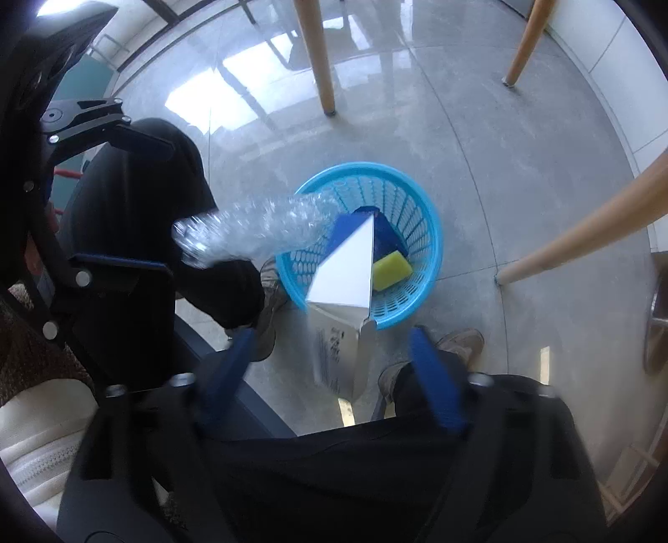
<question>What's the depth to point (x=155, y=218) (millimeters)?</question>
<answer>201</answer>
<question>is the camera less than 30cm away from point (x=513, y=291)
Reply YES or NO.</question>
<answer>NO.</answer>
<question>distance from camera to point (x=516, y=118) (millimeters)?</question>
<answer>541</answer>
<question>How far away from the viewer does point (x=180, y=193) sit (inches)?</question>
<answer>8.7</answer>
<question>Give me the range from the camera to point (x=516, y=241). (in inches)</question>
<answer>21.2</answer>
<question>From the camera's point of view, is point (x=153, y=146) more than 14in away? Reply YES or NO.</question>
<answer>NO.</answer>
